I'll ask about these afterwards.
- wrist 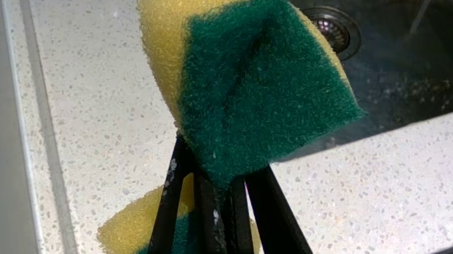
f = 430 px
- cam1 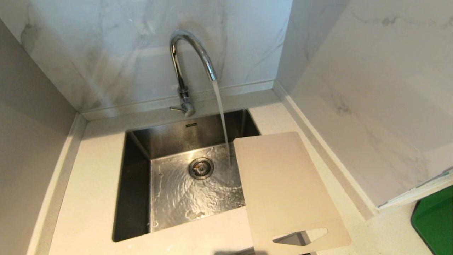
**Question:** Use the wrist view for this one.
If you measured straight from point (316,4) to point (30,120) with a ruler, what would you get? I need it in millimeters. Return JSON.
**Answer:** {"estimate_mm": 599}

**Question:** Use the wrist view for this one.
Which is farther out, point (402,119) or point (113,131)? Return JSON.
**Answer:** {"estimate": "point (402,119)"}

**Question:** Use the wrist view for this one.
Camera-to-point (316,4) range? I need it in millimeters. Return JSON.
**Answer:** {"estimate_mm": 772}

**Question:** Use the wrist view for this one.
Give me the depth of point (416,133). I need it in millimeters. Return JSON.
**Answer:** {"estimate_mm": 371}

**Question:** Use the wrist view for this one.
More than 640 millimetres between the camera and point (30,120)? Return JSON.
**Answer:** {"estimate": false}

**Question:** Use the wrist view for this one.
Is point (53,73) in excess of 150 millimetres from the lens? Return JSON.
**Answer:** {"estimate": true}

